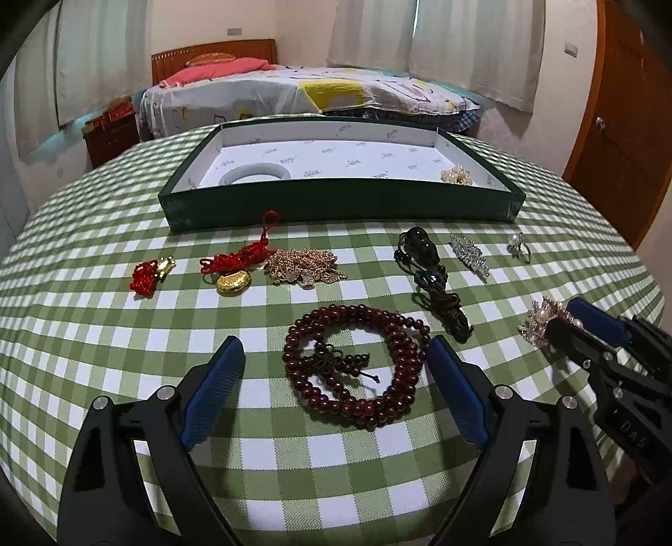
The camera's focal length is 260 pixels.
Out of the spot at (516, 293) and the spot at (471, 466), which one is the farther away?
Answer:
The spot at (516, 293).
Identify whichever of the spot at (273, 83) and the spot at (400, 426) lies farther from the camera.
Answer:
The spot at (273, 83).
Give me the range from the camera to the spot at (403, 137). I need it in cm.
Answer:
34.8 centimetres.
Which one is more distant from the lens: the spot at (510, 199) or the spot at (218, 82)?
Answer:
The spot at (218, 82).
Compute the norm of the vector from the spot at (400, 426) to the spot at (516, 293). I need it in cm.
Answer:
13.0 centimetres.
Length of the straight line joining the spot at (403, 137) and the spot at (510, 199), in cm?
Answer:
20.9 centimetres.
